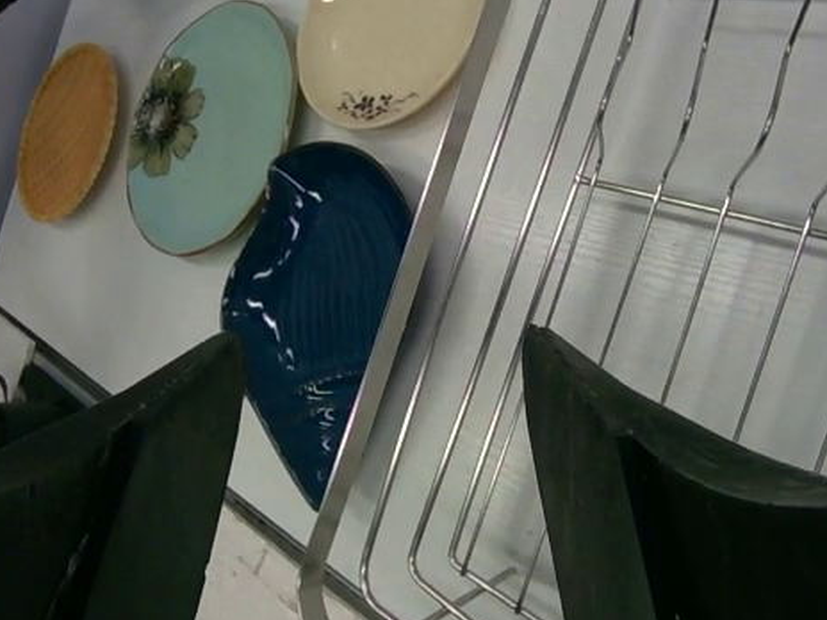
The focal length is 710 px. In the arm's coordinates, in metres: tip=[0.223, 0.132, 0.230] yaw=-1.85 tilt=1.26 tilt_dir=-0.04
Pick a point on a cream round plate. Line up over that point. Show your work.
Cream round plate: at (387, 32)
Where the gripper would land: (687, 401)
Gap right in the picture ≈ -0.154 m
Gap up in the picture ≈ 0.243 m
Picture right, in the arm's axes = (cos(yaw), sin(yaw)) = (cos(-1.85), sin(-1.85)) = (-0.276, -0.961)
Picture up, in the arm's axes = (-sin(yaw), cos(yaw)) = (0.961, -0.276)
Move = gap right × picture right + gap up × picture up = -0.154 × (-0.276, -0.961) + 0.243 × (0.961, -0.276) = (0.276, 0.081) m
New position = tip + move = (0.223, 0.132) + (0.276, 0.081) = (0.499, 0.213) m
Distance to move = √(0.276² + 0.081²) = 0.288 m
Already lined up (within 0.02 m)? 0.288 ≥ 0.02, so no
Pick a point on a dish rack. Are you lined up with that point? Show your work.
Dish rack: at (738, 223)
Where the gripper would land: (687, 401)
Gap right in the picture ≈ 0.032 m
Gap up in the picture ≈ 0.074 m
Picture right, in the arm's axes = (cos(yaw), sin(yaw)) = (cos(-1.85), sin(-1.85)) = (-0.276, -0.961)
Picture up, in the arm's axes = (-sin(yaw), cos(yaw)) = (0.961, -0.276)
Move = gap right × picture right + gap up × picture up = 0.032 × (-0.276, -0.961) + 0.074 × (0.961, -0.276) = (0.062, -0.051) m
New position = tip + move = (0.223, 0.132) + (0.062, -0.051) = (0.285, 0.081) m
Distance to move = √(0.062² + (-0.051)²) = 0.080 m
Lined up (within 0.02 m)? 0.080 ≥ 0.02, so no
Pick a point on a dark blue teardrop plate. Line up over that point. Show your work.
Dark blue teardrop plate: at (307, 291)
Where the gripper would land: (687, 401)
Gap right in the picture ≈ -0.211 m
Gap up in the picture ≈ 0.079 m
Picture right, in the arm's axes = (cos(yaw), sin(yaw)) = (cos(-1.85), sin(-1.85)) = (-0.276, -0.961)
Picture up, in the arm's axes = (-sin(yaw), cos(yaw)) = (0.961, -0.276)
Move = gap right × picture right + gap up × picture up = -0.211 × (-0.276, -0.961) + 0.079 × (0.961, -0.276) = (0.134, 0.181) m
New position = tip + move = (0.223, 0.132) + (0.134, 0.181) = (0.357, 0.313) m
Distance to move = √(0.134² + 0.181²) = 0.225 m
Already lined up (within 0.02 m)? 0.225 ≥ 0.02, so no
